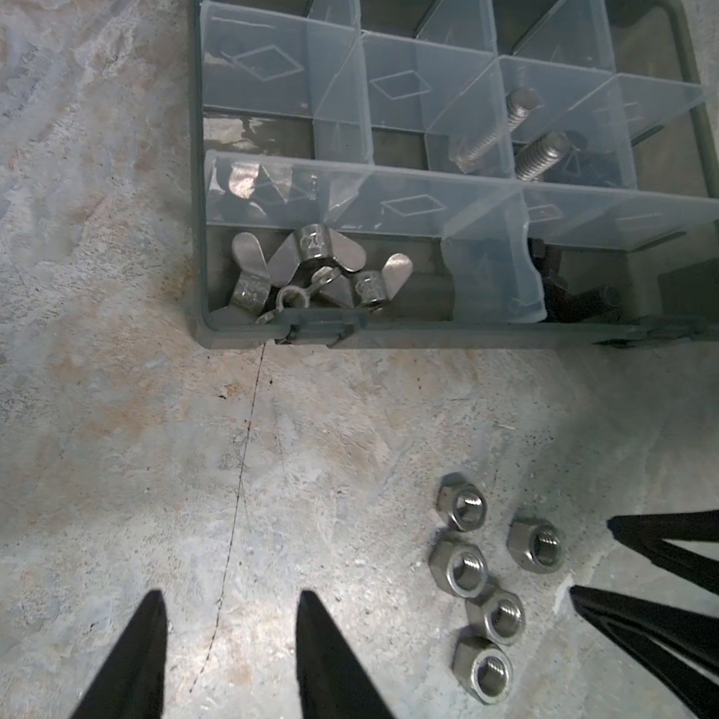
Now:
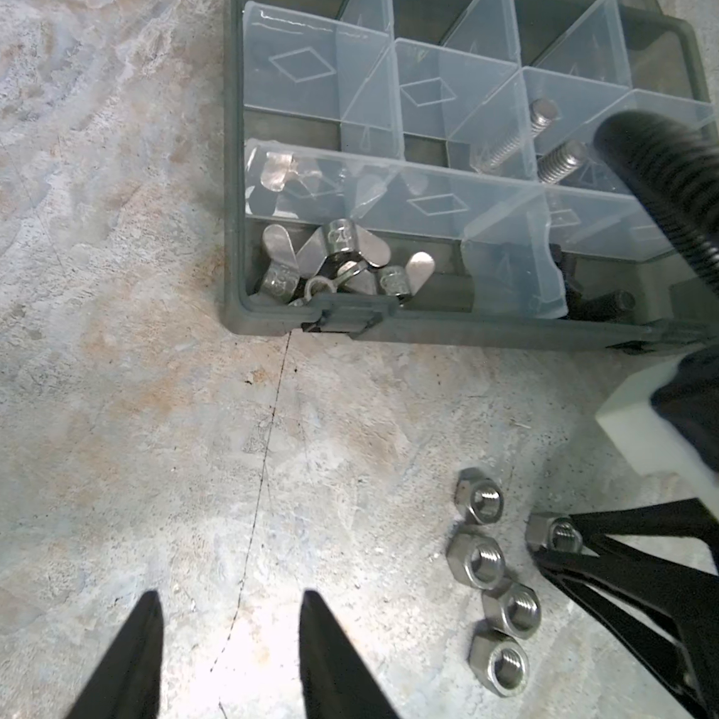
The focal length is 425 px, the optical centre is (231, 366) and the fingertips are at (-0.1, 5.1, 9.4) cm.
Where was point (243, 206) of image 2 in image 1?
[205, 219]
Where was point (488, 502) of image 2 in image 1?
[470, 508]
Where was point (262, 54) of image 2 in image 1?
[226, 53]
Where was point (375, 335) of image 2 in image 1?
[352, 342]
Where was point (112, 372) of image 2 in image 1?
[80, 394]
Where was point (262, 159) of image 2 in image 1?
[225, 169]
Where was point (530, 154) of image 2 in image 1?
[507, 150]
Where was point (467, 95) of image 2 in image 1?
[443, 87]
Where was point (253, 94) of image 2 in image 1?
[216, 96]
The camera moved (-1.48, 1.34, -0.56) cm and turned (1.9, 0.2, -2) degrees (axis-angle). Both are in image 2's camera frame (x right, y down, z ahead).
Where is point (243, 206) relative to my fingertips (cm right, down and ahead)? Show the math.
Same point in image 1: (205, 219)
Lens distortion: small
Corrected for the turn = (205, 219) rotated by (-1.9, -0.2, 2) degrees = (209, 234)
Shift in x = 209 - 243 = -34 px
Pixels from centre = 209 - 231 = -22 px
Depth = (focal length · move right - pixels from centre · move ahead) / shift = (425 · (-1.48) - (-22) · (-0.56)) / (-34) = (-629 - 12.32) / (-34) = -641.32 / (-34) = 18.9 cm
Right of the camera ≈ 0.5 cm
Down from the camera ≈ -6.6 cm
Offset = (right, down, depth) - fingertips = (0.5, -6.6, 18.9) - (-0.1, 5.1, 9.4) = (0.6, -11.7, 9.5) cm
Between the fingers? no
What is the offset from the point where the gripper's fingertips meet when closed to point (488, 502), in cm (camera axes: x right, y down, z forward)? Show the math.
Same point in image 1: (470, 508)
Lens distortion: small
Corrected for the turn = (470, 508) rotated by (-1.9, -0.2, 2) degrees = (466, 532)
Shift in y = 532 - 502 = 30 px
Pixels from centre = 532 - 366 = 166 px
Depth = (focal length · move down - pixels from centre · move ahead) / shift = (425 · 1.34 - 166 · (-0.56)) / 30 = (569.5 - (-92.96)) / 30 = 662.46 / 30 = 22.1 cm
Right of the camera ≈ 13.4 cm
Down from the camera ≈ 6.6 cm
Offset = (right, down, depth) - fingertips = (13.4, 6.6, 22.1) - (-0.1, 5.1, 9.4) = (13.5, 1.5, 12.7) cm
Between the fingers? no
